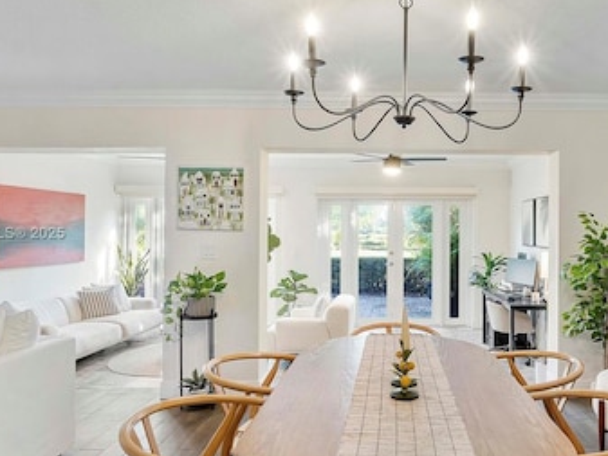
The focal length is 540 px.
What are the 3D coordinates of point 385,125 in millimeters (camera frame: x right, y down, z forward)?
(674, -824, 4271)

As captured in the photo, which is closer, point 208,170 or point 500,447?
point 500,447

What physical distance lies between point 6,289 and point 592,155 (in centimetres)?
608

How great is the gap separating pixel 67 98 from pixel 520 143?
3.60 m

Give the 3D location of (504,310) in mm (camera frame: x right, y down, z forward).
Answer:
(2205, 915, 5563)

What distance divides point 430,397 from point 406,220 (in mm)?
5859

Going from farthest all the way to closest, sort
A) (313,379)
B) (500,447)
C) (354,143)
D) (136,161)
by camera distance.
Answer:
(136,161) → (354,143) → (313,379) → (500,447)

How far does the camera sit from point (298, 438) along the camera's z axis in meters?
1.62

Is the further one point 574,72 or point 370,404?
point 574,72

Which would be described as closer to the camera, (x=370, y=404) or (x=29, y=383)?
(x=370, y=404)

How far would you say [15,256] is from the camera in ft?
21.5

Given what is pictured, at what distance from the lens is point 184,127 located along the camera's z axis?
459cm

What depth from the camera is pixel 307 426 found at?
1.72 meters

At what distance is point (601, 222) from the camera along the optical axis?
3946 mm

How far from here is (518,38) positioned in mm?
2822

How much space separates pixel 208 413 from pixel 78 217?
411 centimetres

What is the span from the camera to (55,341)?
3481mm

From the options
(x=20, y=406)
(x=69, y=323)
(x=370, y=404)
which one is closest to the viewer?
(x=370, y=404)

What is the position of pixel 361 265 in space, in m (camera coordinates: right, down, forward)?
(0.88, 0.56, 7.79)

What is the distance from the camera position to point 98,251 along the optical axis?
7.88 meters

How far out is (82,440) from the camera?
3827mm

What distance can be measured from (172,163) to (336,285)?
385 centimetres

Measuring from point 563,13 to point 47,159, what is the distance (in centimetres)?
612
